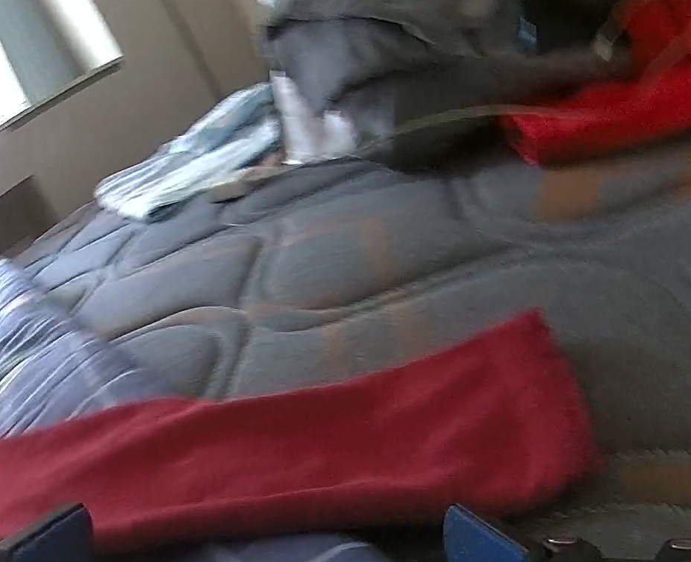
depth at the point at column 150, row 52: 179.9 cm.
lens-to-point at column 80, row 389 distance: 34.0 cm.
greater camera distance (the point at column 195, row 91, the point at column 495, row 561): The point at column 195, row 91.
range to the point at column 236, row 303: 45.1 cm.
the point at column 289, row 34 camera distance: 54.0 cm.
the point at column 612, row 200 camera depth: 33.9 cm.
